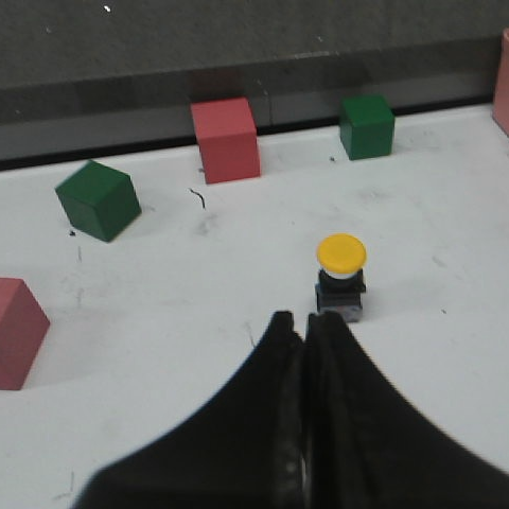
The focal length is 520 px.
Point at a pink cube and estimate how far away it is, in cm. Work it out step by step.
Location: (11, 323)
Edges: (11, 279), (11, 389)
Size in pixels = 389 - 279 = 110 px
Physical size ≈ 8.2 cm
Depth = focal length · physical size / size in pixels = 520 · 8.2 / 110 = 38.8 cm
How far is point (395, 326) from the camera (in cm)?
43.6
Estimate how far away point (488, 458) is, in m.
0.363
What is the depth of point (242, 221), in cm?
51.9
